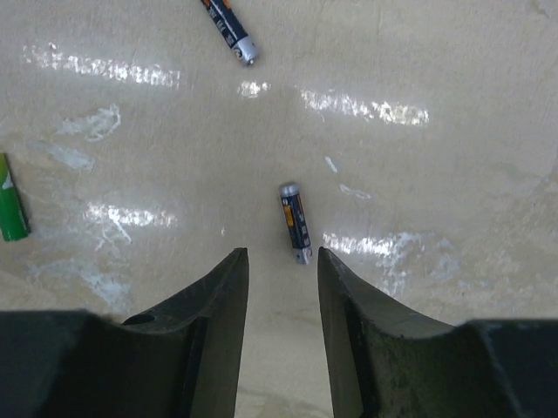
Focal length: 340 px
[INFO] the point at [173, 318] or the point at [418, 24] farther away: point at [418, 24]
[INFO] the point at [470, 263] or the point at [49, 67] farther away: point at [470, 263]
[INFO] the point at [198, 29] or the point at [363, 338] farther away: point at [198, 29]
